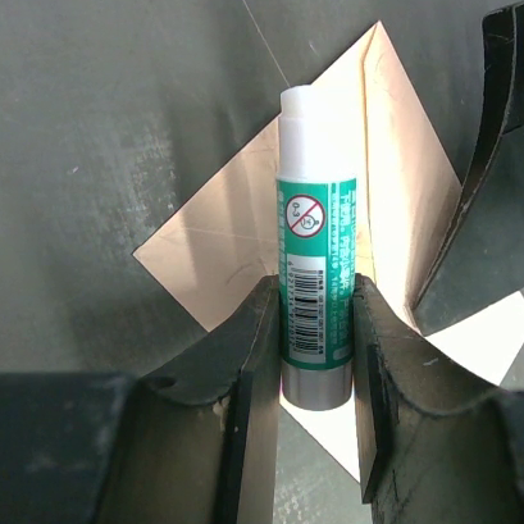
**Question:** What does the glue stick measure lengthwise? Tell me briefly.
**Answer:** 7.9 centimeters.

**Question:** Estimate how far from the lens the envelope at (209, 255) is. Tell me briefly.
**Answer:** Maybe 14.2 centimeters.

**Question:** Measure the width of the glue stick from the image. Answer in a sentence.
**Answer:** It's about 1.8 centimeters across.

